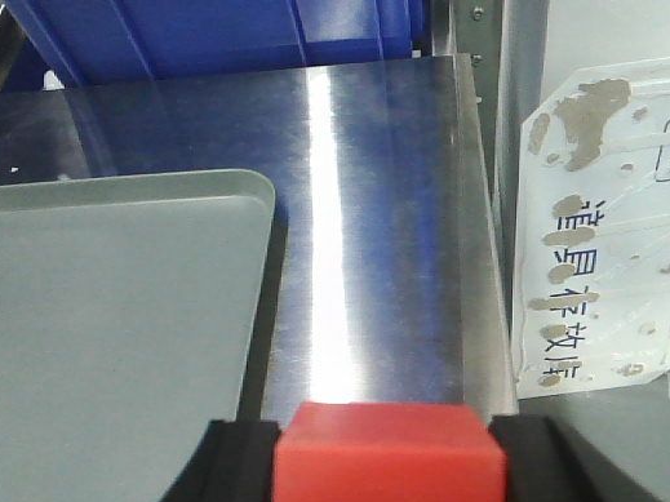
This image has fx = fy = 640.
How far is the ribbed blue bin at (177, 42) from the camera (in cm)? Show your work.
Physical span ≈ 31.6 cm
Edge pixels: (32, 42), (412, 42)
Apparent span = 412 - 32 = 380 px
Distance = focal length · physical span / apparent span = 640 · 31.6 / 380 = 53.2 cm
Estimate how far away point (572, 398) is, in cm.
120.3
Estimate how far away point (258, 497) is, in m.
0.091
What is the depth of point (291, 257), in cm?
39.1
